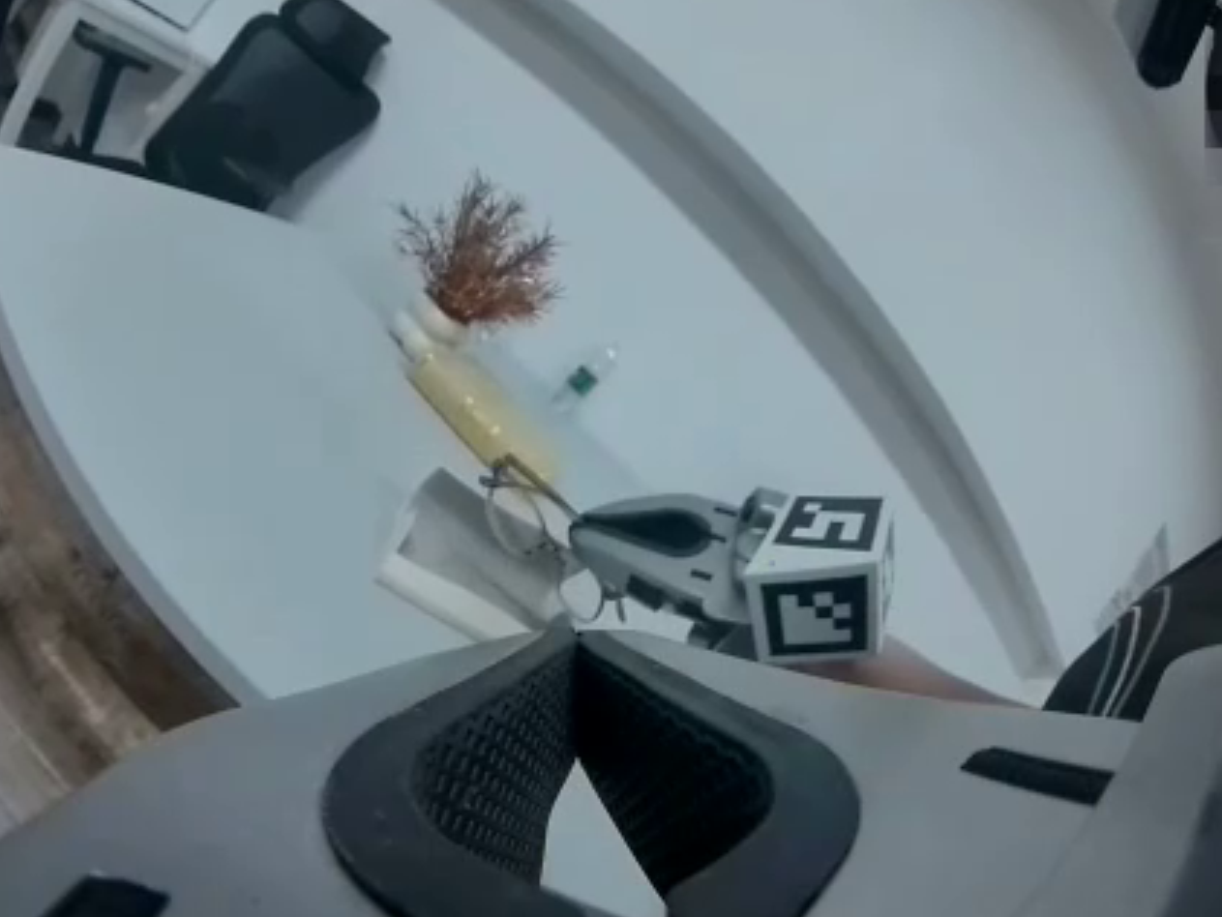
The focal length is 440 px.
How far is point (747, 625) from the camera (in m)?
0.210
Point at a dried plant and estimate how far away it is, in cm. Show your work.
Pixel: (486, 274)
Edge pixels: (453, 204), (525, 320)
Size in the image = sqrt((525 - 453)**2 + (320 - 204)**2) = 137 px
Real size ~ 18.3 cm
Distance = focal length * real size / size in the image = 440 * 18.3 / 137 = 58.8 cm
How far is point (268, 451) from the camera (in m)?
0.271
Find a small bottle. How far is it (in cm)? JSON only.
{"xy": [596, 372], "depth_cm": 108.1}
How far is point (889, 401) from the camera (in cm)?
105.7
